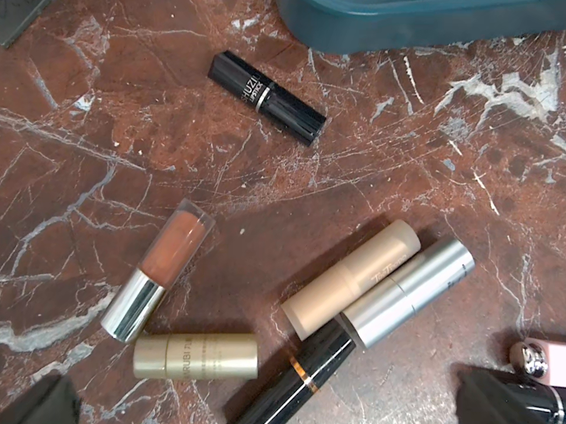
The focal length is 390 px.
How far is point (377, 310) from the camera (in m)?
0.206
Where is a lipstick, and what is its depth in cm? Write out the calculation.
Pixel: (232, 73)
Edge pixels: (213, 60), (318, 133)
Size in pixels = √((318 − 213)² + (133 − 60)²) = 128 px
Real size ≈ 7.5 cm
Depth = focal length × real size / size in pixels = 390 × 7.5 / 128 = 22.9 cm
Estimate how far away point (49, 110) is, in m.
0.243
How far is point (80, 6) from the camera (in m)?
0.258
